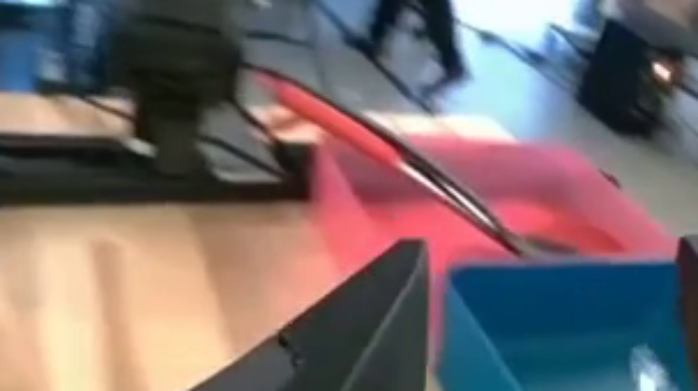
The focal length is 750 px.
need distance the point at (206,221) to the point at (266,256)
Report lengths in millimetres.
58mm
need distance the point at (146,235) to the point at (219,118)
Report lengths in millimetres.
143mm
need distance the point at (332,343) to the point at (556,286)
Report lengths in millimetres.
451mm
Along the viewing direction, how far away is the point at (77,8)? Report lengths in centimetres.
253.9cm
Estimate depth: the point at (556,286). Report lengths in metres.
0.502m
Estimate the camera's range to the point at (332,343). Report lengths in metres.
0.077m
